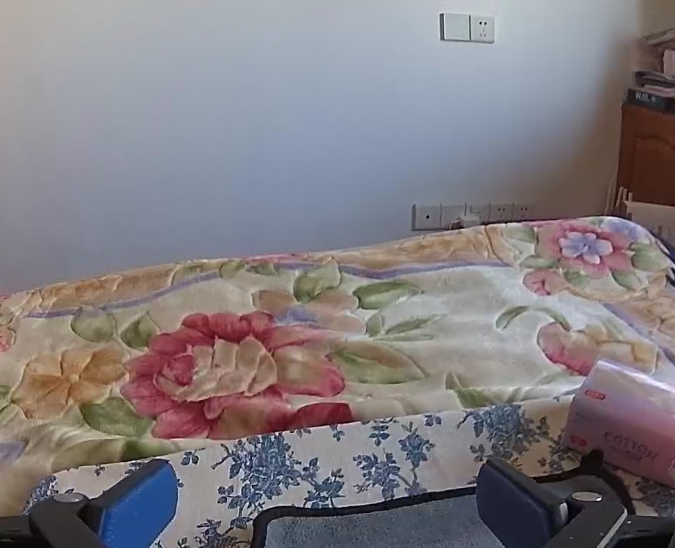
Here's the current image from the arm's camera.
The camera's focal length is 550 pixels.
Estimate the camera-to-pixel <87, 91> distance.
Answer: 1362 millimeters
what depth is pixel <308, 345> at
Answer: 667 millimeters
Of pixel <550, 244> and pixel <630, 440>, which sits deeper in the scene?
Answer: pixel <550, 244>
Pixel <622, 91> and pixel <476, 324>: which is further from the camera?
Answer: pixel <622, 91>
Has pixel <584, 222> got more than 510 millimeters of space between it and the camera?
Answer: yes
